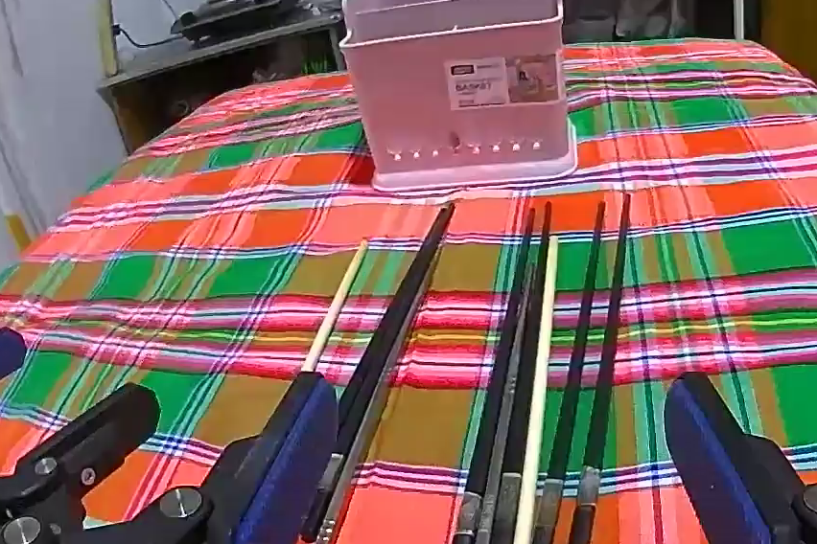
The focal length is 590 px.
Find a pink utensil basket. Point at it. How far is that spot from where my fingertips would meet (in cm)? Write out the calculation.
Where the fingertips would meet: pixel (500, 395), depth ≈ 12.9 cm
Pink utensil basket: pixel (455, 67), depth ≈ 36.5 cm
Forward = object depth - fingertip depth = 36.5 - 12.9 = 23.6 cm
Right of the fingertips ≈ -2.7 cm
Down from the fingertips ≈ -14.1 cm
Total distance = √(forward² + right² + down²) = √(23.6² + (-2.7)² + (-14.1)²) = 27.6 cm
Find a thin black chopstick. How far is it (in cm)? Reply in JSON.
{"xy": [583, 521], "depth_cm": 17.9}
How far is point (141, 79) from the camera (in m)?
1.338
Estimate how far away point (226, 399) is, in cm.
25.2
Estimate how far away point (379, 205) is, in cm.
39.3
